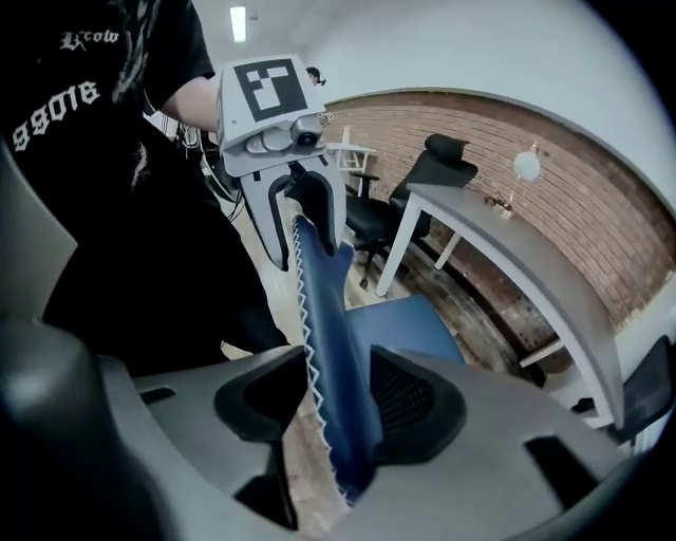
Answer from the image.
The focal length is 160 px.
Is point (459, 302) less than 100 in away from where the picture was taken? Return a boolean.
True

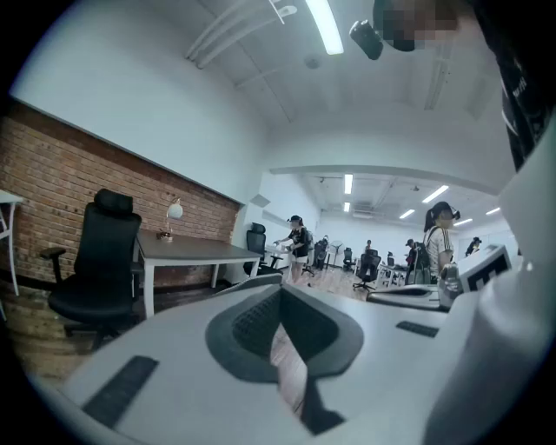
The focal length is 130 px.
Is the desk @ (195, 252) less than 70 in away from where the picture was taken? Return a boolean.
True

